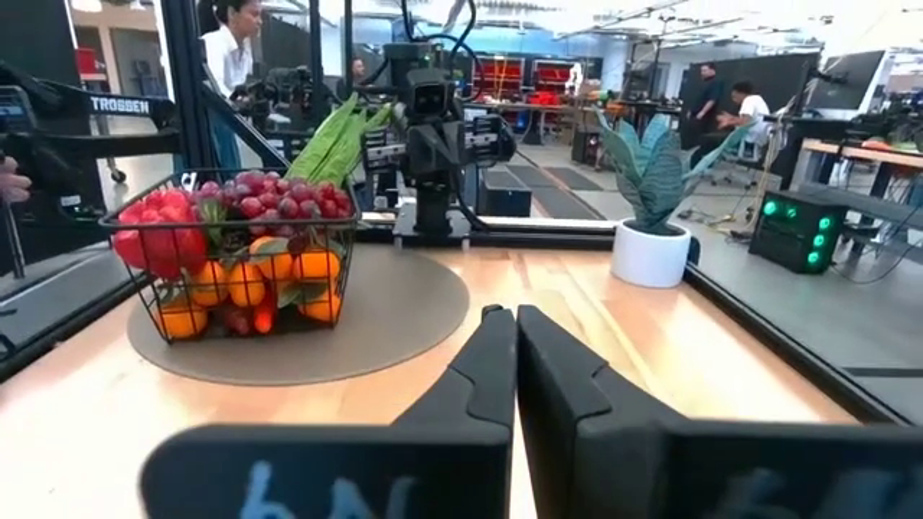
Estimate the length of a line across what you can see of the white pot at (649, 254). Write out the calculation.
True span ≈ 9.7 cm
Edge pixels: (612, 248), (685, 260)
Span in pixels = sqrt((685 - 612)^2 + (260 - 248)^2) = 74 px
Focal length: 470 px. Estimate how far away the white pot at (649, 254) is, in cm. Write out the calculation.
Depth = focal length * true span / span in pixels = 470 * 9.7 / 74 = 61.6 cm
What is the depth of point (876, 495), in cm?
3.5
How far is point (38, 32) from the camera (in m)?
1.80
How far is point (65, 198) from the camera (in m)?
0.73
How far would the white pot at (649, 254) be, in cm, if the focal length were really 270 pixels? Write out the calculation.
Depth = focal length * true span / span in pixels = 270 * 9.7 / 74 = 35.4 cm
